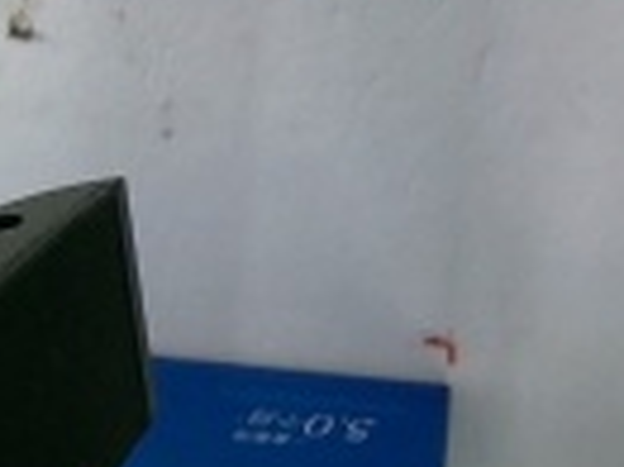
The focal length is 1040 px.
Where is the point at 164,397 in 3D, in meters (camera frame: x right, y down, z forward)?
(-0.036, 0.042, 0.282)

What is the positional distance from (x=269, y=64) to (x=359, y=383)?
9.0 centimetres

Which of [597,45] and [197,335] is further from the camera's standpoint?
[197,335]

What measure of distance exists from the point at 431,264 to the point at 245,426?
63 mm

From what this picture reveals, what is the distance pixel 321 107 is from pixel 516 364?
0.089 m

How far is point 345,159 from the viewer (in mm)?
274

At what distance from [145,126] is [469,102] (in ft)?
0.272

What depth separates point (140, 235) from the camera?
290mm

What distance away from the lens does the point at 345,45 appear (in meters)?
0.264

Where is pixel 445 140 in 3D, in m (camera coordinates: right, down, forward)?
(0.035, -0.024, 0.268)

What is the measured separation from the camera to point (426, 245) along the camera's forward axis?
0.913 feet

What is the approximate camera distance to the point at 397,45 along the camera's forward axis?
26.1 cm

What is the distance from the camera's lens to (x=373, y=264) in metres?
0.282

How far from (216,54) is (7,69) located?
0.052 meters

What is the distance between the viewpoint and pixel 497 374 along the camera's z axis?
0.288m

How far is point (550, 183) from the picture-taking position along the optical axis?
0.877 ft

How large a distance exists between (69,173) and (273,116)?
0.183 feet

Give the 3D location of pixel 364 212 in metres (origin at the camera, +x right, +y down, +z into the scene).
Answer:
(0.015, -0.006, 0.278)

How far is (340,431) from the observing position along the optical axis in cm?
26.9
